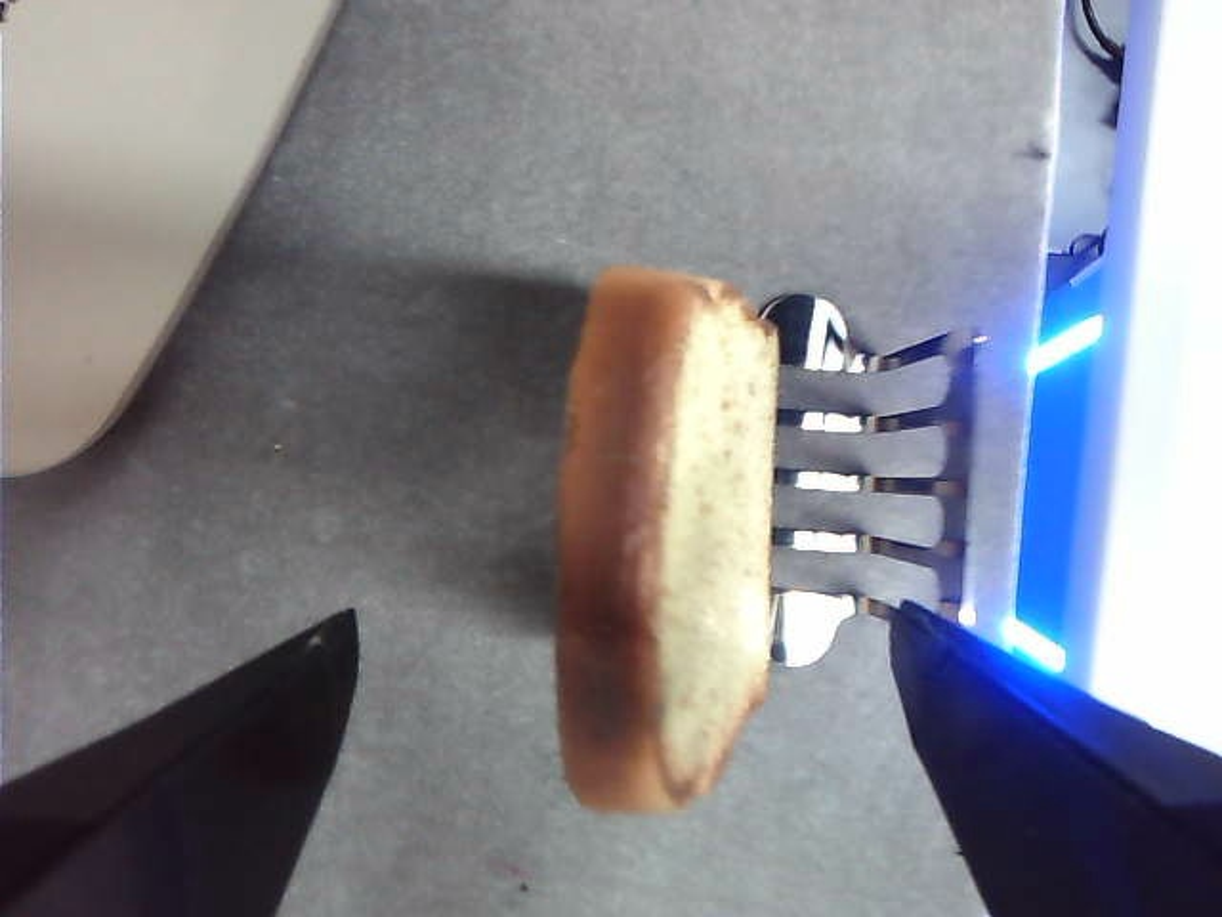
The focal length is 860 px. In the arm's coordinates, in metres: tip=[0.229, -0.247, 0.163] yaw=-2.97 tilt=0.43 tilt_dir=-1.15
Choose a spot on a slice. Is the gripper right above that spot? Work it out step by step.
Slice: at (659, 545)
Where the gripper would land: (683, 579)
Gap right in the image ≈ 0.002 m
Gap up in the image ≈ 0.016 m
Image right, in the arm's axes = (cos(yaw), sin(yaw)) = (cos(-2.97), sin(-2.97)) = (-0.985, -0.171)
Image up, in the arm's axes = (-sin(yaw), cos(yaw)) = (0.171, -0.985)
Move = gap right × image right + gap up × image up = 0.002 × (-0.985, -0.171) + 0.016 × (0.171, -0.985) = (0.001, -0.016) m
New position = tip + move = (0.229, -0.247) + (0.001, -0.016) = (0.230, -0.263) m
Length of the move = √(0.001² + (-0.016)²) = 0.016 m
Lined up (within 0.02 m)? 0.016 < 0.02, so yes
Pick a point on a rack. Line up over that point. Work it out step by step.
Rack: at (879, 480)
Where the gripper would land: (683, 579)
Gap right in the image ≈ 0.061 m
Gap up in the image ≈ 0.031 m
Image right, in the arm's axes = (cos(yaw), sin(yaw)) = (cos(-2.97), sin(-2.97)) = (-0.985, -0.171)
Image up, in the arm's axes = (-sin(yaw), cos(yaw)) = (0.171, -0.985)
Move = gap right × image right + gap up × image up = 0.061 × (-0.985, -0.171) + 0.031 × (0.171, -0.985) = (-0.055, -0.041) m
New position = tip + move = (0.229, -0.247) + (-0.055, -0.041) = (0.174, -0.288) m
Length of the move = √((-0.055)² + (-0.041)²) = 0.069 m
Already lined up (within 0.02 m)? 0.069 ≥ 0.02, so no
